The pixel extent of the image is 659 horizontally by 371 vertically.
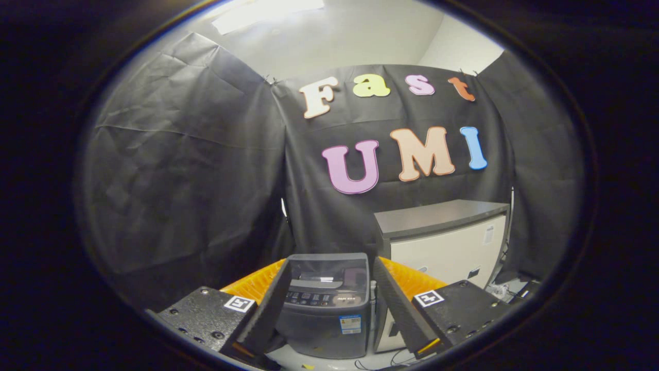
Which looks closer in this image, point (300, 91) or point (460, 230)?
point (460, 230)

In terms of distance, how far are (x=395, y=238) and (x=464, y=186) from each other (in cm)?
75.2

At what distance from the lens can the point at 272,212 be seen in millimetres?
742

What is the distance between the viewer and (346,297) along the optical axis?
0.419 metres

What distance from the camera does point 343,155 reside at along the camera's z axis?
0.876 m

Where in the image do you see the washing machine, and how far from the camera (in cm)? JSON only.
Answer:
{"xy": [326, 309], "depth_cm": 36.7}

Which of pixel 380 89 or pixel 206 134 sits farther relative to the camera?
pixel 380 89

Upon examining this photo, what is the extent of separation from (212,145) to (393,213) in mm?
686

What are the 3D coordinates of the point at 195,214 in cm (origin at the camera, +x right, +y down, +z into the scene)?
(-39.9, 7.3, 36.3)

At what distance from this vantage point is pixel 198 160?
39.3cm

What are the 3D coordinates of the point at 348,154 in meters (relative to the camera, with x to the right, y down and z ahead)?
(0.078, -0.228, 0.868)

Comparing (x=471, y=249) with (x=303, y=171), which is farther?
(x=303, y=171)

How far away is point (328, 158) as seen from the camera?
907mm

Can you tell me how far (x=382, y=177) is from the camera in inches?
32.89

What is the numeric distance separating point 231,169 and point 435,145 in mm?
965

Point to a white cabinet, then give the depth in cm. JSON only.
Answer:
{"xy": [445, 247], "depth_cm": 30.5}

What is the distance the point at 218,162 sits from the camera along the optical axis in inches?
18.62

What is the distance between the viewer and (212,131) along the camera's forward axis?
442 mm

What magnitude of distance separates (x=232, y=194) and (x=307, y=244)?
1.746 feet
